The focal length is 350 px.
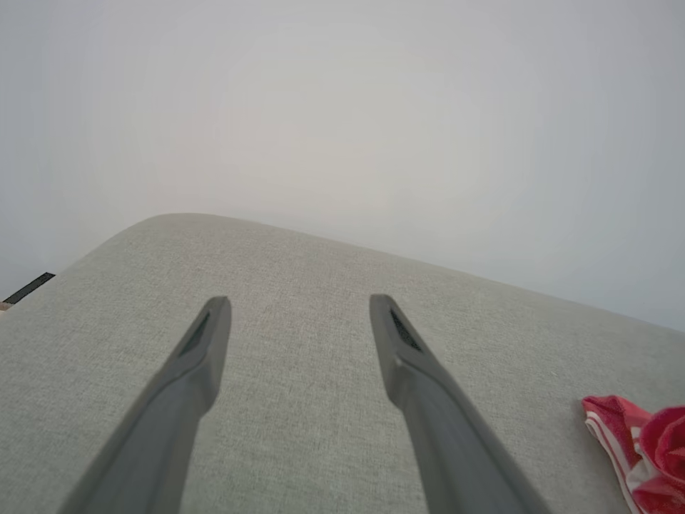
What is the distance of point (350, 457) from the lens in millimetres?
217

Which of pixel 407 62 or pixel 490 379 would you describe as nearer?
pixel 490 379

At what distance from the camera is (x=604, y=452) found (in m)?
0.257

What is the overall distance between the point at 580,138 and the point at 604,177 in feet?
0.247

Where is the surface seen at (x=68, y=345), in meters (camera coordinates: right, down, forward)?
(-0.202, 0.066, 0.236)

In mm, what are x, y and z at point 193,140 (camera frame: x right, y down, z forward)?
(-249, -194, 555)

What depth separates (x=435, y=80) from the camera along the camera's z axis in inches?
19.58

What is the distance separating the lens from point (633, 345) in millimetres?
379

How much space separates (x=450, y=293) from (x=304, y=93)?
0.354 meters

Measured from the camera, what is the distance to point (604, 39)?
0.462 metres

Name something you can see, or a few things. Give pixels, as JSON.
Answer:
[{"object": "garment", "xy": [684, 443]}]

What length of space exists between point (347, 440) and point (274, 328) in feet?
0.349

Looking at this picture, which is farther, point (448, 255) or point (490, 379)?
point (448, 255)

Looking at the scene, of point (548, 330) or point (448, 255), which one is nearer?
point (548, 330)

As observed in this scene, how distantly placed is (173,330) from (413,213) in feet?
1.426

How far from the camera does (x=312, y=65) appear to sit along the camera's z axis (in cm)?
49.5

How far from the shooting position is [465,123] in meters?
0.527

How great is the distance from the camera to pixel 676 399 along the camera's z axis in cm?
31.8
